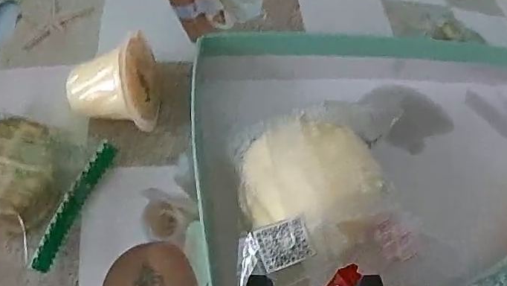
Query: To bring the pale bun horizontally closer to the wrapped cake, is moving it leftward in the image the wrong way?
Result: No
Query: Turned a quarter turn clockwise, would the wrapped cake sit above the cup in the picture?
Result: Yes
Query: If the pale bun and the cup were packed into a tray keeping their left-to-right order from the photo, which end would the pale bun go in, right or left?
Result: Right
Query: Rejecting the object shown higher in the frame, which of the wrapped cake or the cup would be chosen?
Result: The wrapped cake
